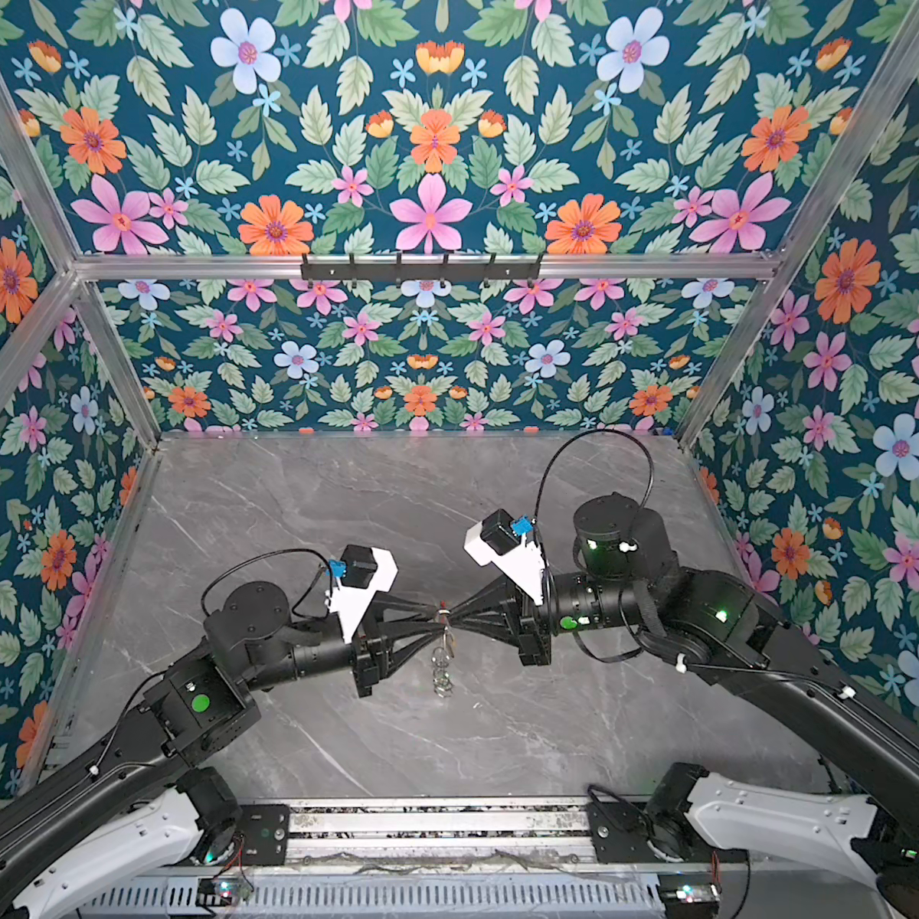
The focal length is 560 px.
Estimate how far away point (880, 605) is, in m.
0.793
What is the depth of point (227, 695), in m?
0.515
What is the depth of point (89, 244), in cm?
93.2
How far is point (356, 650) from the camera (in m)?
0.524
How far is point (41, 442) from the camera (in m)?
0.913
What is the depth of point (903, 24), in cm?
71.2
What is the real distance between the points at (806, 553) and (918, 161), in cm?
57.0
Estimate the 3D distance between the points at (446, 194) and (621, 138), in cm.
25.8
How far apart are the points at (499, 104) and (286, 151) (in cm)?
30.9
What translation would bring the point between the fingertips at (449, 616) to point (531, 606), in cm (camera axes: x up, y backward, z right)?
2.8, 7.8, 6.9
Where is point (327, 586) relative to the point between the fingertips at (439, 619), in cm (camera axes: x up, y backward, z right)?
4.9, 7.3, -11.0
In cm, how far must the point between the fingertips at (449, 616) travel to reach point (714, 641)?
25.1
